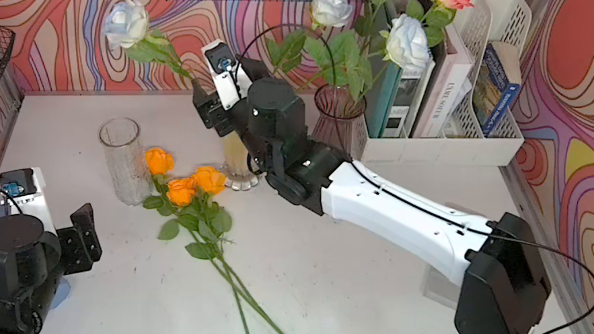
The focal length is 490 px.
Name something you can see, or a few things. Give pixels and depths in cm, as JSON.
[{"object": "blue small box", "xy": [494, 95], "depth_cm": 103.0}, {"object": "clear glass vase", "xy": [125, 156], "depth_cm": 90.6}, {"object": "white book", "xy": [454, 75], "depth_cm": 91.4}, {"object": "green folder", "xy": [386, 74], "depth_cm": 89.7}]
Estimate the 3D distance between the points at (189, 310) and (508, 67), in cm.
79.3
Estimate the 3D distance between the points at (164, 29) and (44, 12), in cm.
26.6
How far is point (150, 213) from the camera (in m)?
1.00
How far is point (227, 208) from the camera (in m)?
1.01
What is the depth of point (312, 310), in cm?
88.8
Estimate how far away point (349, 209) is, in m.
0.57
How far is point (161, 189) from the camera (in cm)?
103.2
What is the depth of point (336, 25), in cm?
82.5
